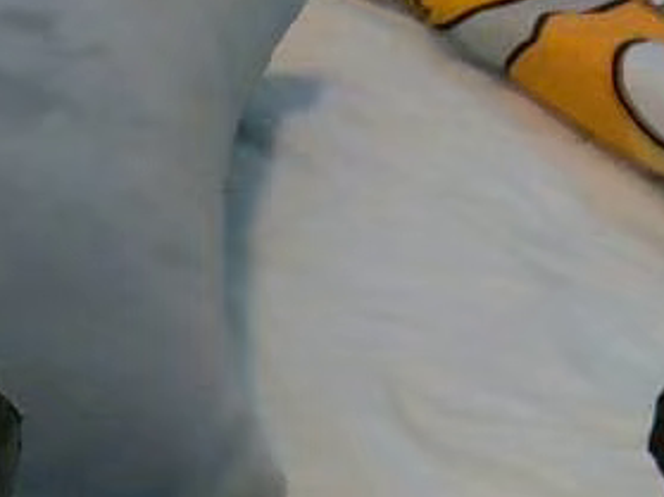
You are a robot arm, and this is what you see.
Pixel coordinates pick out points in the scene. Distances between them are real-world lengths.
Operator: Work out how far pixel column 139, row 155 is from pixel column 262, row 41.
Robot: Approx. 0.209 m
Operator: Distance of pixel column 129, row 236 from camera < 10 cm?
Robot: No
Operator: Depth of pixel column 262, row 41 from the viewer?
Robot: Approx. 0.474 m
